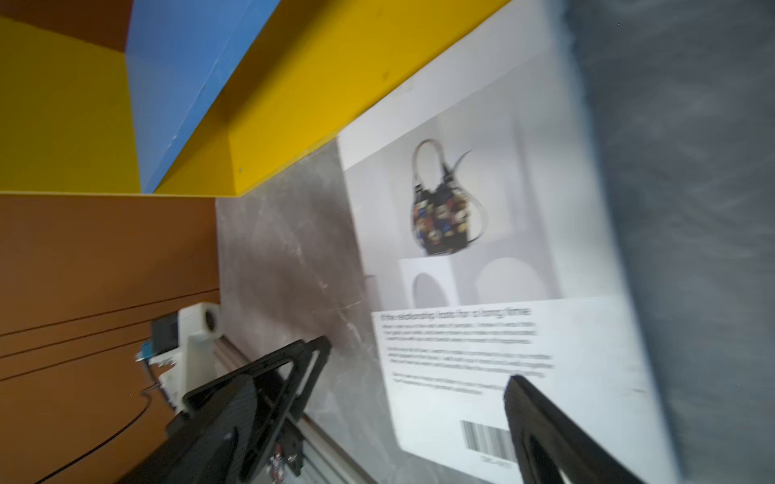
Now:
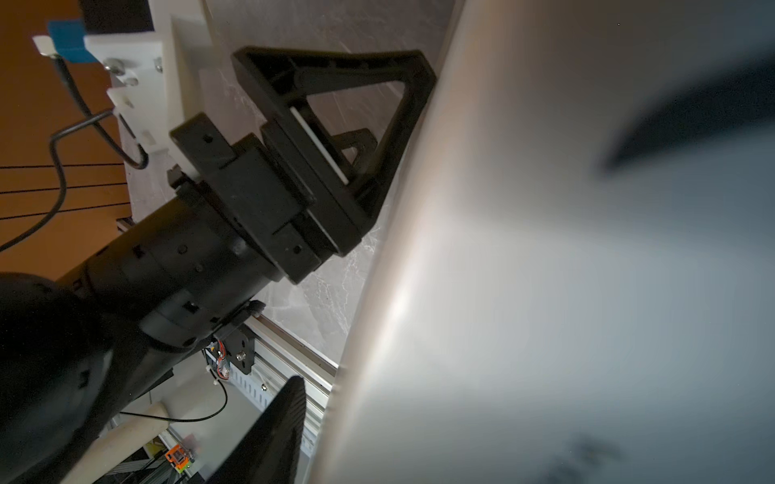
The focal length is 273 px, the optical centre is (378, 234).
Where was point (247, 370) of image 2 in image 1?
[297, 472]
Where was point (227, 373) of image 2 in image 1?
[282, 475]
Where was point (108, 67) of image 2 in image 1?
moved
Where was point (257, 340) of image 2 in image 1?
[305, 442]
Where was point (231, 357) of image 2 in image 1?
[285, 458]
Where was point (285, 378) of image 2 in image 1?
[327, 481]
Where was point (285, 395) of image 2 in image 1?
on the gripper
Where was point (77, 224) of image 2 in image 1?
hidden
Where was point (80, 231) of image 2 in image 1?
hidden
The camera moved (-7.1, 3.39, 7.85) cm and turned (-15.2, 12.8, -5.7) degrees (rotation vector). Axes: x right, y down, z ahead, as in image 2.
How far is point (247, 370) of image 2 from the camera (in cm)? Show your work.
Match in image 1: (297, 472)
Lens distortion: small, but non-square pixels can throw off triangulation
Estimated depth ≈ 38.2 cm
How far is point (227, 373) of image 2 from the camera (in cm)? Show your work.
Match in image 1: (282, 475)
Lens distortion: small, but non-square pixels can throw off triangulation
Estimated depth ≈ 41.4 cm
